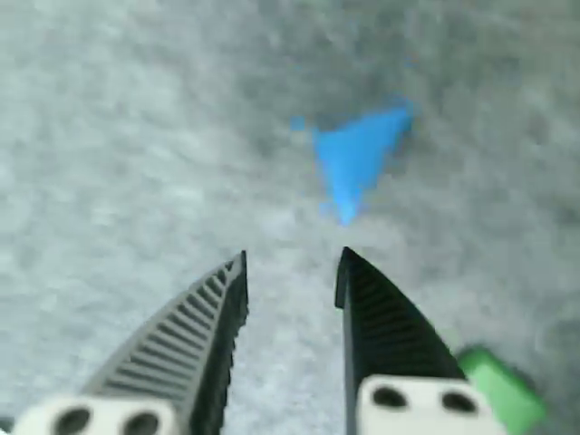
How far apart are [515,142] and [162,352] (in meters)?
0.124

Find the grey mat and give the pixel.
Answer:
[110, 136]

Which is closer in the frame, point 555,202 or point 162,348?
point 162,348

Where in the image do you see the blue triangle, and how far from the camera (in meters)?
(357, 159), 0.145 meters

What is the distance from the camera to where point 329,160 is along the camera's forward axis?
14.6 cm

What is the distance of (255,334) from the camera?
0.176 metres

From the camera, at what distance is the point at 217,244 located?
16.5 cm

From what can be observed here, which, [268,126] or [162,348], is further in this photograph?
[268,126]

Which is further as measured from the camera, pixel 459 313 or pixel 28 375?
pixel 28 375

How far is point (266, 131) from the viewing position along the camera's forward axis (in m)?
0.146

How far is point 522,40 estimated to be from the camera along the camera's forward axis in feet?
0.415

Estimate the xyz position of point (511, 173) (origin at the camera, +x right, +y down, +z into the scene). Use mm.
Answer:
(77, -13, 138)

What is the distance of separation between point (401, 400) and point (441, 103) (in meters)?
0.097

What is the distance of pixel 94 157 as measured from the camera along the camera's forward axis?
16.1cm

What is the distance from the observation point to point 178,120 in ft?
0.493

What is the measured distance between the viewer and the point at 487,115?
134 millimetres

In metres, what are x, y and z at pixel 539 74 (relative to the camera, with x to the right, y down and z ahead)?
(0.081, -0.043, 0.129)

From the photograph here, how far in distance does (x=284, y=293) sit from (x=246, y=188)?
4.6 centimetres
